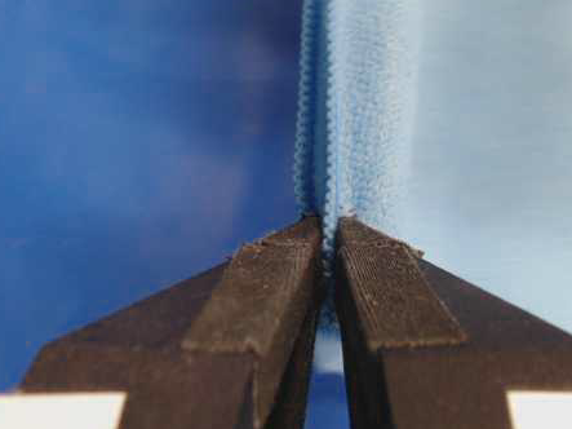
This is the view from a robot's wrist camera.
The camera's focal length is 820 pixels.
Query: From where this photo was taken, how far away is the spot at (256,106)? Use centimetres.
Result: roughly 22.4cm
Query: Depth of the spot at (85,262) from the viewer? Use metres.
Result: roughly 0.223m
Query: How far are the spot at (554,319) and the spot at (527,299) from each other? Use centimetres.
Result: roughly 0.9cm
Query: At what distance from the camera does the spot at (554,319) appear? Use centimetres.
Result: roughly 10.2cm
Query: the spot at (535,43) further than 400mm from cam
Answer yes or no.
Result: no
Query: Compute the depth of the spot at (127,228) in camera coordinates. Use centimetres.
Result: roughly 22.2cm
